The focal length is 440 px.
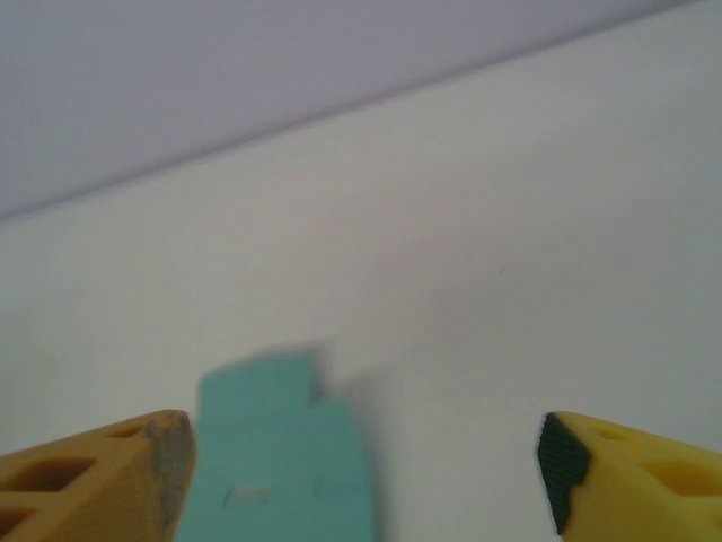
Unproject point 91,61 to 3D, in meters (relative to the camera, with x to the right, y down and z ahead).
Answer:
(-0.270, -0.207, 0.433)

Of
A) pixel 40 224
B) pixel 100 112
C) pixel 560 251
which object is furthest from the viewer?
pixel 40 224

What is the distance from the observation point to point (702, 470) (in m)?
0.069

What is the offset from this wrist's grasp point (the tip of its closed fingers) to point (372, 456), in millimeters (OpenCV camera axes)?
(5, 80, 180)

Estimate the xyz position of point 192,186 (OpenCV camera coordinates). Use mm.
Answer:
(-199, -97, 511)

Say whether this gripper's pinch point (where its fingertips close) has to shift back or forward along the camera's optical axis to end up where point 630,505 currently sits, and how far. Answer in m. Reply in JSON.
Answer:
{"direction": "back", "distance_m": 0.029}

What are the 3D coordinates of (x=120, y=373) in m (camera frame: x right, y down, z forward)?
(-0.211, 0.089, 0.380)

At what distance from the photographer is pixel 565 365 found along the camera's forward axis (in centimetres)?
27.0

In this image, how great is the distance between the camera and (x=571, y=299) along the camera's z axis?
0.292 meters

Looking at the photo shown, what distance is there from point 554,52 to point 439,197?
0.213m

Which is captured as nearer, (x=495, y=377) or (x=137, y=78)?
(x=495, y=377)

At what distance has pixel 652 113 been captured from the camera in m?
0.361

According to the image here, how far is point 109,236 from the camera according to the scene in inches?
19.90

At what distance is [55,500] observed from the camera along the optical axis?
6.0 centimetres

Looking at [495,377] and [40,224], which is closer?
[495,377]

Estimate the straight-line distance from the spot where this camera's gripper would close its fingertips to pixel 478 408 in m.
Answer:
0.197

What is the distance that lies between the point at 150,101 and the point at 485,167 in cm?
36.3

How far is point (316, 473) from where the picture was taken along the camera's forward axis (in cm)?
27.9

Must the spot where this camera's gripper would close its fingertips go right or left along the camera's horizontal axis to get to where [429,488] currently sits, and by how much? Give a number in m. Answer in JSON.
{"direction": "right", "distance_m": 0.037}

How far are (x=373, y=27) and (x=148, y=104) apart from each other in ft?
0.845

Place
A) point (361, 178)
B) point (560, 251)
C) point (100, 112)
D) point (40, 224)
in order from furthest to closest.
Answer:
point (40, 224), point (100, 112), point (361, 178), point (560, 251)

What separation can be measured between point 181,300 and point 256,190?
14.0cm

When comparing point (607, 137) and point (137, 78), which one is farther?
point (137, 78)

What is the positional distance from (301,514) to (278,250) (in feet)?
0.725

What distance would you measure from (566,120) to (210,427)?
0.388 meters

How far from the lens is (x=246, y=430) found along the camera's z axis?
31.1 cm

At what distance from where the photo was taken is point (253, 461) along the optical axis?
0.296 metres
